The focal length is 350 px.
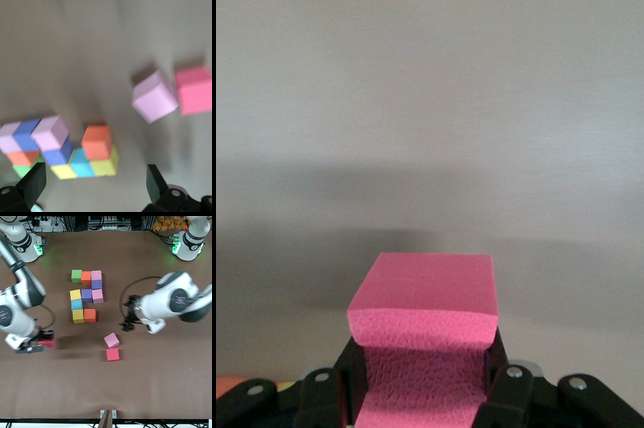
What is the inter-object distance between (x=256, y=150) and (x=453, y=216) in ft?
0.577

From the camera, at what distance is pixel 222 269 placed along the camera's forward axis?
31.8cm

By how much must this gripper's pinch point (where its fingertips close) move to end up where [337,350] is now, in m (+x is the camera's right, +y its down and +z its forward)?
(-0.082, 0.064, 0.153)

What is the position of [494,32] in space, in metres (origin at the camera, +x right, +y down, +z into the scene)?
(0.050, -0.140, 0.263)

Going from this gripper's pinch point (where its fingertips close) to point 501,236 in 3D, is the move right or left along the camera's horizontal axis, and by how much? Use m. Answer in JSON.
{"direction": "right", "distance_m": 0.061}

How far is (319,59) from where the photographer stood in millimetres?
282

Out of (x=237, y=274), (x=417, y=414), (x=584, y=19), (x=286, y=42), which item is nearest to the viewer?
(x=417, y=414)

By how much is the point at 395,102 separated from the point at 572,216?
0.170 m

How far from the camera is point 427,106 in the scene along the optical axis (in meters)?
0.277

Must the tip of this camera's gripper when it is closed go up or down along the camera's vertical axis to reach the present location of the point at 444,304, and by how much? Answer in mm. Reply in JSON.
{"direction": "up", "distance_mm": 26}

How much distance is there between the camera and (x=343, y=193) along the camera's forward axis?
0.969ft

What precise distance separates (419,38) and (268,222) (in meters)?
0.199

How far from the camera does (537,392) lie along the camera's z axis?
0.356ft

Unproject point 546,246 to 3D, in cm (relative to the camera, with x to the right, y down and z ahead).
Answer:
(9.7, 2.7, 28.1)

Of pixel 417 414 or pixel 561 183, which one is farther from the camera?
pixel 561 183

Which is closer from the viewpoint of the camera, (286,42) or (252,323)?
(286,42)

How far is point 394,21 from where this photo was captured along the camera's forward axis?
0.271 m

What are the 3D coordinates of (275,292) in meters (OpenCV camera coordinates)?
(-0.137, 0.071, 0.315)

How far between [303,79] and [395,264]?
0.198 meters

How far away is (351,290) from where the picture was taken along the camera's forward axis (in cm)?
30.7

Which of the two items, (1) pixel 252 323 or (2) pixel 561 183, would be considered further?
(1) pixel 252 323

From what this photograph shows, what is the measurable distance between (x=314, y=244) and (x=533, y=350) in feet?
0.695

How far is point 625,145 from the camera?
0.263 meters

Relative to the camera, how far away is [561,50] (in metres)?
0.259

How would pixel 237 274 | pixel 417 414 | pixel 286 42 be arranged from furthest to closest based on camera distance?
pixel 237 274, pixel 286 42, pixel 417 414

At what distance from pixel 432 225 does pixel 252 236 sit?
0.160m

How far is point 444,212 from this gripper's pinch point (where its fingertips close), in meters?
0.138
